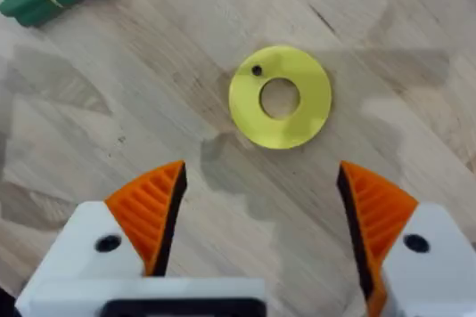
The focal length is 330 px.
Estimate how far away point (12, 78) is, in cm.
31.3
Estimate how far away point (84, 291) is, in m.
0.12
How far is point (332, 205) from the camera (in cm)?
32.1
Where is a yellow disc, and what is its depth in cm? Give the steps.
Position in the image: (280, 96)
Edge pixels: (229, 97), (331, 97)
Span in pixels = 331 - 229 = 102 px
Real span ≈ 8.8 cm
Depth = focal length · real span / span in pixels = 330 · 8.8 / 102 = 28.5 cm
